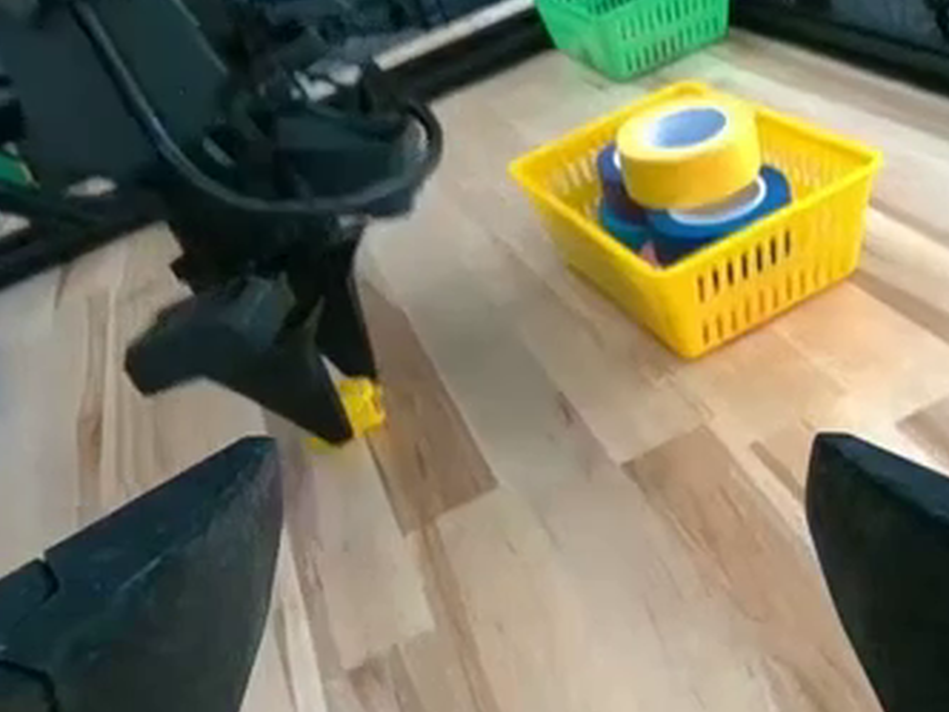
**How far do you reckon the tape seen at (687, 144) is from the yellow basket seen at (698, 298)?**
about 0.080 metres

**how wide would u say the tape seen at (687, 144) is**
about 0.057 metres

